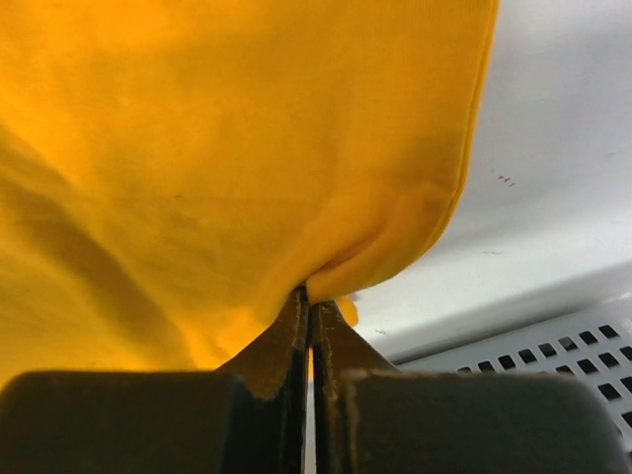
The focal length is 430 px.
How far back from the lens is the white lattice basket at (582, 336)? 20.9 cm
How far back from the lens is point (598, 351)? 20.2 cm
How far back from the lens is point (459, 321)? 20.5 cm
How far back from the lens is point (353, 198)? 12.2 cm
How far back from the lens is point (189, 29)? 8.2 cm
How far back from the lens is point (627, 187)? 14.5 cm
